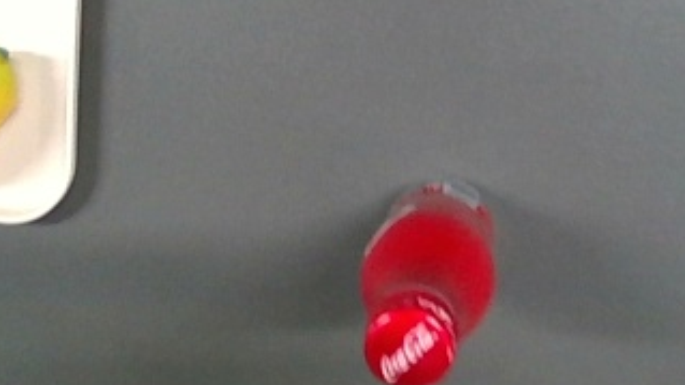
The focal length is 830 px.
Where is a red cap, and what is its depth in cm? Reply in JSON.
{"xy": [409, 340], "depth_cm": 24.7}
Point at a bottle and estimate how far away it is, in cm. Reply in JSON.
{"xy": [428, 280], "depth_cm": 27.2}
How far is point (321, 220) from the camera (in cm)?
42.9
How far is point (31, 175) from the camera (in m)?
0.433
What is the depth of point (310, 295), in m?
0.434
